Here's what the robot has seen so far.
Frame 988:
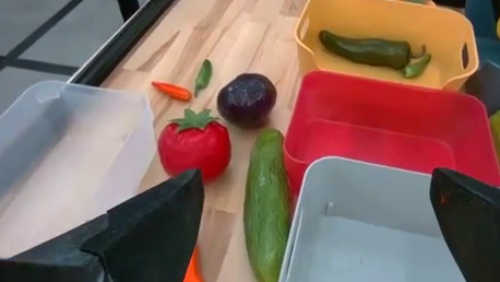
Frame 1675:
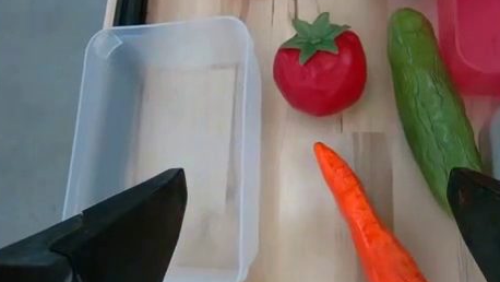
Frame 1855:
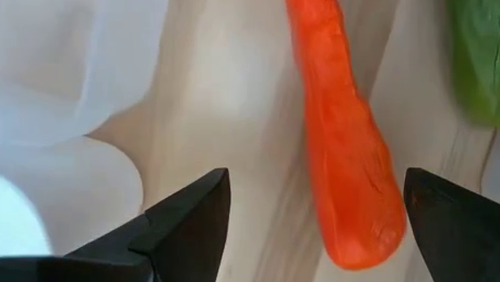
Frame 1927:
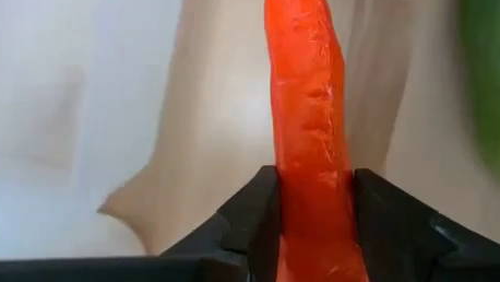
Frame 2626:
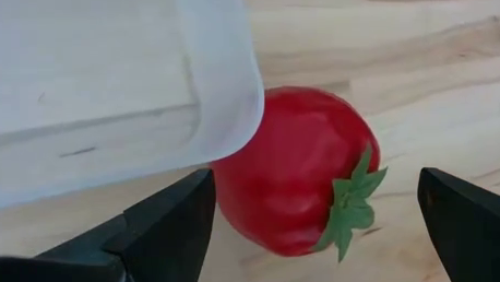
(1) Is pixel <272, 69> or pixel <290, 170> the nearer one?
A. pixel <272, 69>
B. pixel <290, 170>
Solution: B. pixel <290, 170>
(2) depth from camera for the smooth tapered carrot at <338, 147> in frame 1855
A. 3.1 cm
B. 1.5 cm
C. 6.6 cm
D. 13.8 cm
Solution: D. 13.8 cm
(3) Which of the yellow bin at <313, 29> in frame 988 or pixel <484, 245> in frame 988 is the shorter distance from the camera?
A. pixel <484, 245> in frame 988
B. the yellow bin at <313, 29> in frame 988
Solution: A. pixel <484, 245> in frame 988
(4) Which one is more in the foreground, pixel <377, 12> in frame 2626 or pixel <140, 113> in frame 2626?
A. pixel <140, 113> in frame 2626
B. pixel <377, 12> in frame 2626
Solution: A. pixel <140, 113> in frame 2626
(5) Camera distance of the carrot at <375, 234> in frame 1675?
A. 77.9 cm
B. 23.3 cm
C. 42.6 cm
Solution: B. 23.3 cm
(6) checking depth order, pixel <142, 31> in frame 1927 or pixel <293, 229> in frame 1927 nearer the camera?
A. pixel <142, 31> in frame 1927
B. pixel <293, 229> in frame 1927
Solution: B. pixel <293, 229> in frame 1927
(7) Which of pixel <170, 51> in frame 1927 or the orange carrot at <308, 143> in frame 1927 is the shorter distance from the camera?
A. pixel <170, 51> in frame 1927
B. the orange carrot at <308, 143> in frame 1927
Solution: B. the orange carrot at <308, 143> in frame 1927
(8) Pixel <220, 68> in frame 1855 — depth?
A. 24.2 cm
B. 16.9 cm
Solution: B. 16.9 cm
